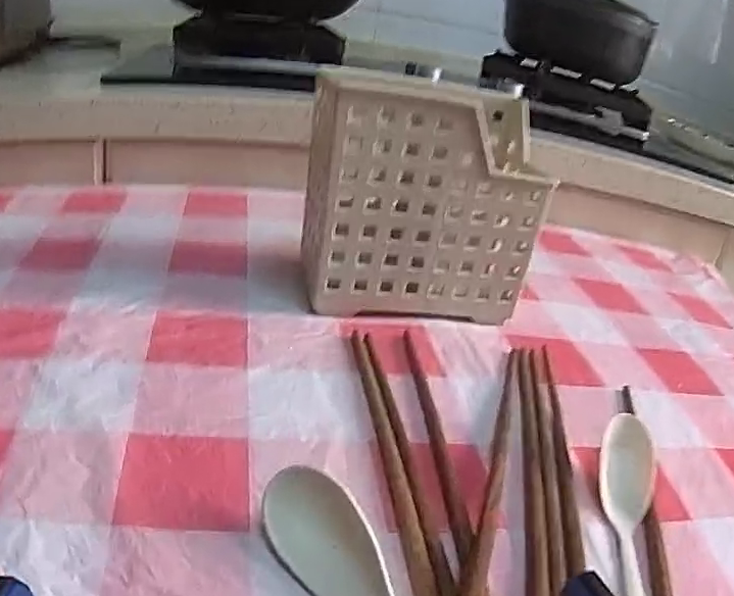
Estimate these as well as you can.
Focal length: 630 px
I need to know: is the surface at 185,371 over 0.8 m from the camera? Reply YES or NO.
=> NO
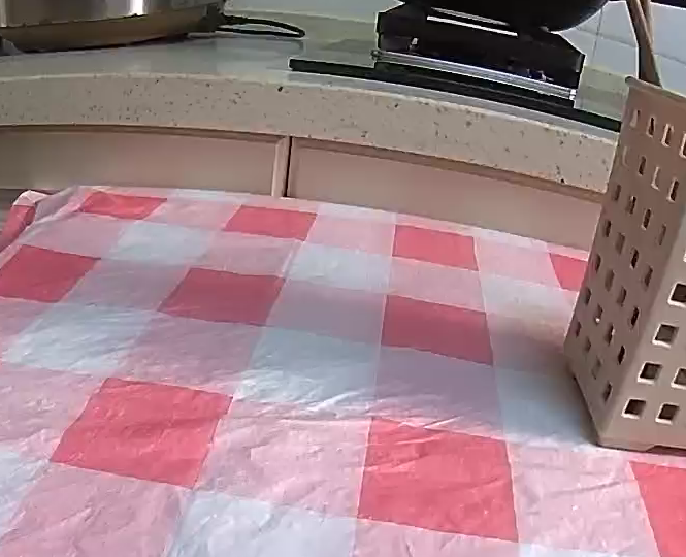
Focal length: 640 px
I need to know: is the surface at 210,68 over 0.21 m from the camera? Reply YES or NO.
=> YES
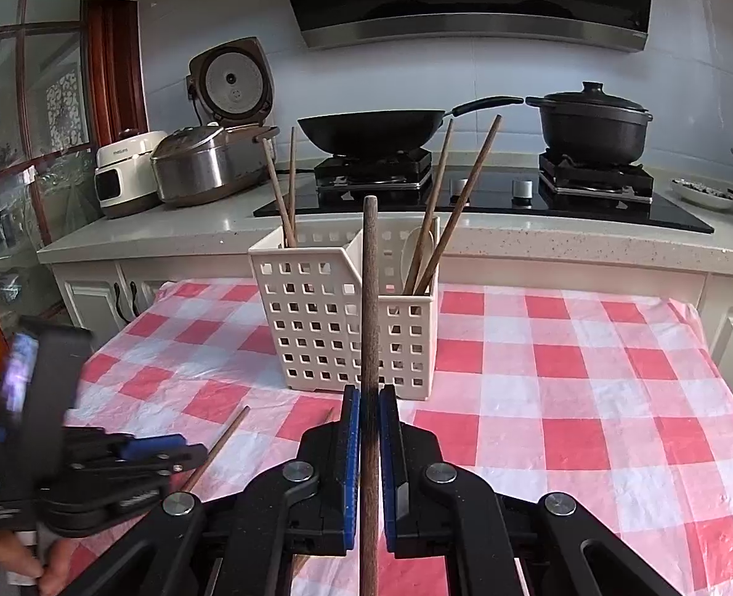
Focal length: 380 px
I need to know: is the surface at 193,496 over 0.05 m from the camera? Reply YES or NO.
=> YES
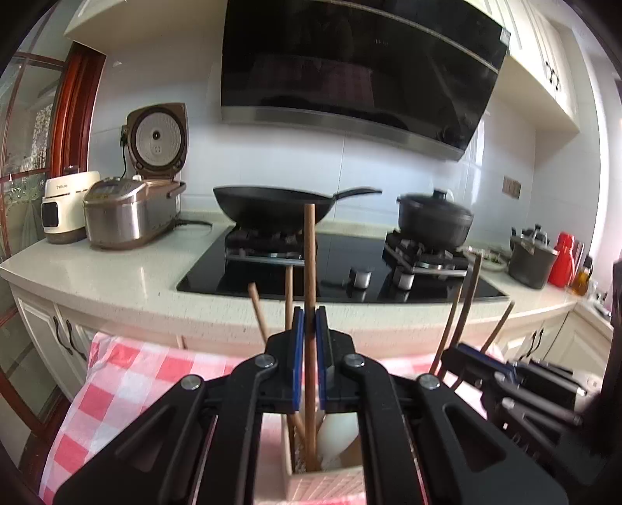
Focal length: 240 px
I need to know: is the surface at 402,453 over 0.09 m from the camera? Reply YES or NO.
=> NO
